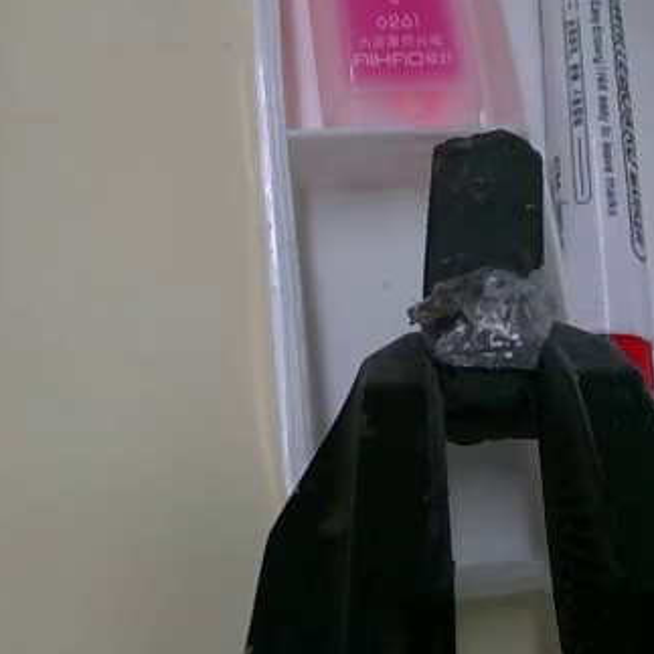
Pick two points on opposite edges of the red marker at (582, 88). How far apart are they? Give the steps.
Real size ≈ 1.4 cm
Opposite edges: (546, 92), (628, 84)
Size in the image = √((628 - 546)² + (92 - 84)²) = 82 px
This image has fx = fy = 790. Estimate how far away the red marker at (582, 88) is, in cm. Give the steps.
Distance = focal length · real size / size in the image = 790 · 1.4 / 82 = 13.5 cm
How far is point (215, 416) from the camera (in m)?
0.112
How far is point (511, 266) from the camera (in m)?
0.101
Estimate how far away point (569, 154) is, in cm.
12.7
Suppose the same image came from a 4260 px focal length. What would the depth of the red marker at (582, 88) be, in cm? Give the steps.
Distance = focal length · real size / size in the image = 4260 · 1.4 / 82 = 72.7 cm
